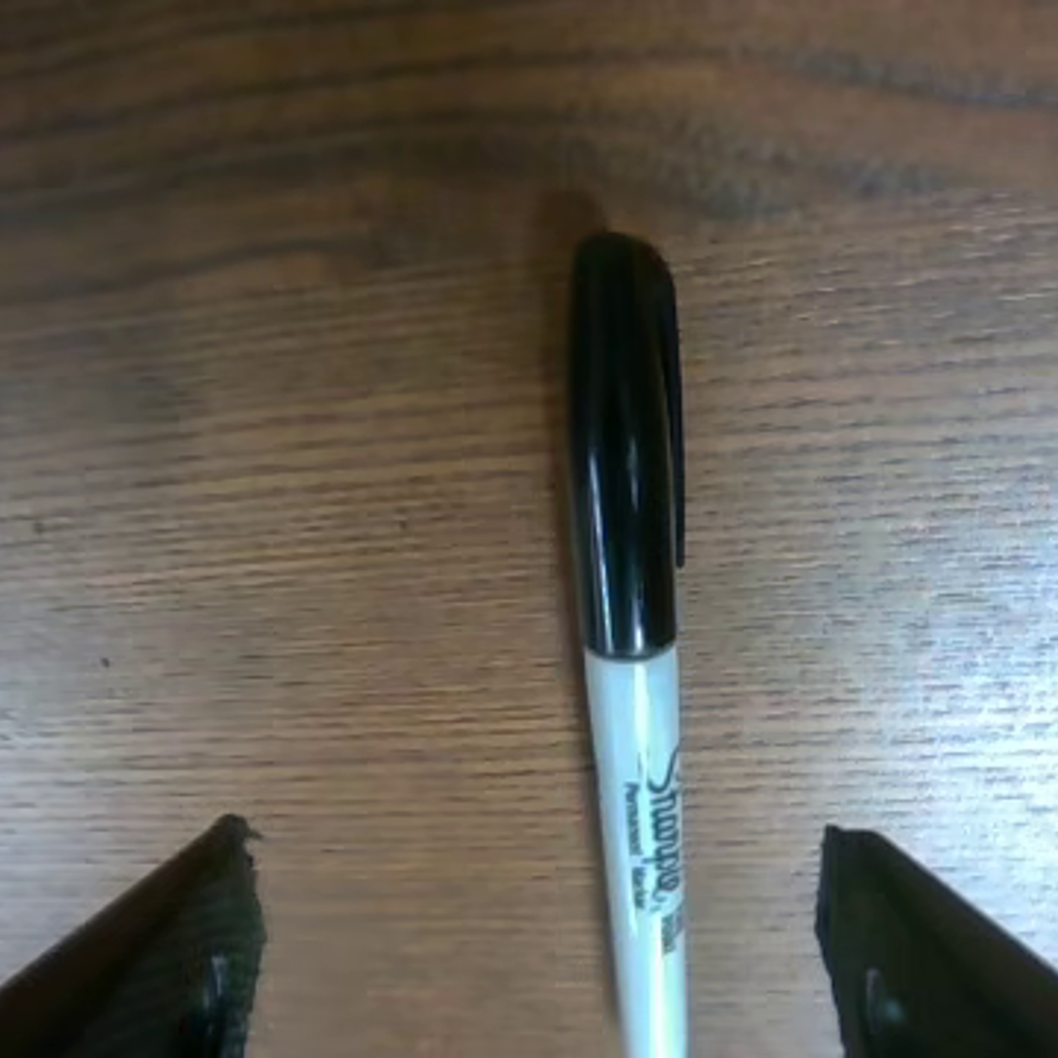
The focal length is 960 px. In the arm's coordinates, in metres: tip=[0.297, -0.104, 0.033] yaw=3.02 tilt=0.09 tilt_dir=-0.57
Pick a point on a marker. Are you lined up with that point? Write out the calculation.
Marker: pixel (621, 592)
Going straight down, the gripper lands at: (574, 648)
Error right in the image ≈ 0.007 m
Error up in the image ≈ 0.018 m
Image right, in the arm's axes = (cos(yaw), sin(yaw)) = (cos(3.02), sin(3.02)) = (-0.993, 0.121)
Image up, in the arm's axes = (-sin(yaw), cos(yaw)) = (-0.121, -0.993)
Move = error right × image right + error up × image up = 0.007 × (-0.993, 0.121) + 0.018 × (-0.121, -0.993) = (-0.009, -0.017) m
New position = tip + move = (0.297, -0.104) + (-0.009, -0.017) = (0.288, -0.121) m
Distance to move = √((-0.009)² + (-0.017)²) = 0.019 m
Lined up (within 0.02 m)? 0.019 < 0.02, so yes
